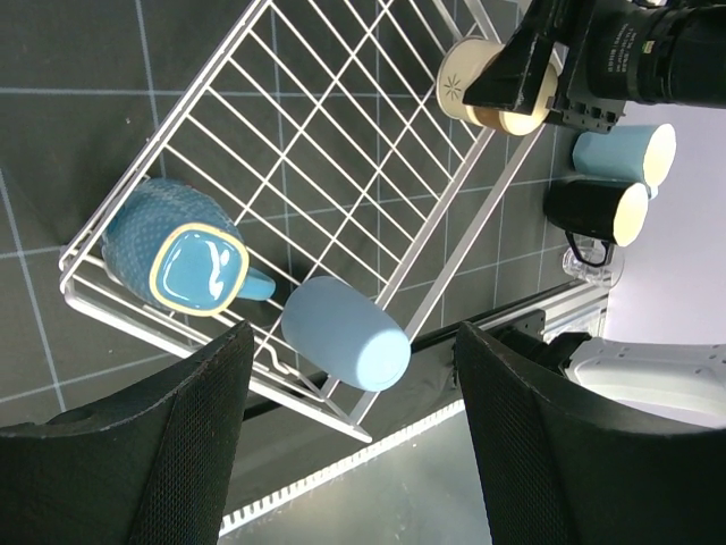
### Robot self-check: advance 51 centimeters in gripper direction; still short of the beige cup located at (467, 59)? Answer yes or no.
No.

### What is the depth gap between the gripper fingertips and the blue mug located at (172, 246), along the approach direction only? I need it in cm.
7.7

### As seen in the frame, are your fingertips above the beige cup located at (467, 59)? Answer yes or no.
No.

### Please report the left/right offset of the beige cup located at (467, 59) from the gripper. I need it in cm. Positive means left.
-10.0

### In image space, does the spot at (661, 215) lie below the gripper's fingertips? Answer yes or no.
No.

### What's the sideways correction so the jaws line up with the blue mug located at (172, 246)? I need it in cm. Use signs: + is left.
9.5

